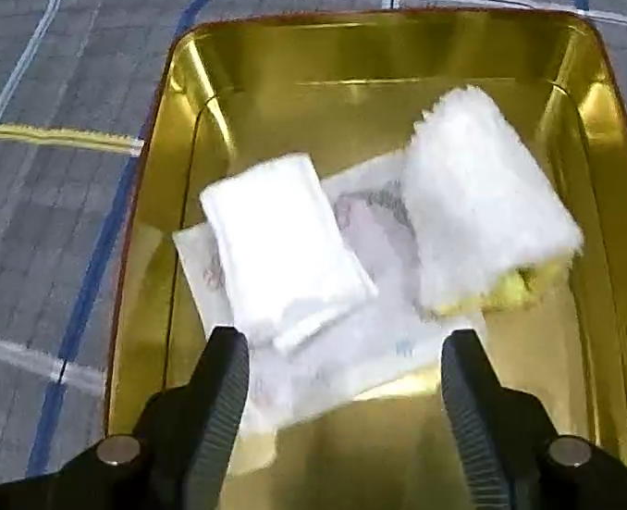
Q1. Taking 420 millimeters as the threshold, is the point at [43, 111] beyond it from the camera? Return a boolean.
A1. false

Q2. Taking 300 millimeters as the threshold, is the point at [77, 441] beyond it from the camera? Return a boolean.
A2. false

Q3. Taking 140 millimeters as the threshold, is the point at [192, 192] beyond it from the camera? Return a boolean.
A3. true

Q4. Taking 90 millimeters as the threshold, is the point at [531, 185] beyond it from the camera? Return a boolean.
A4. true

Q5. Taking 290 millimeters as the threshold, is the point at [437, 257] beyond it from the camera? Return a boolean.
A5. false

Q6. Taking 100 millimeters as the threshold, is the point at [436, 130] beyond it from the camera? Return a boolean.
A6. true

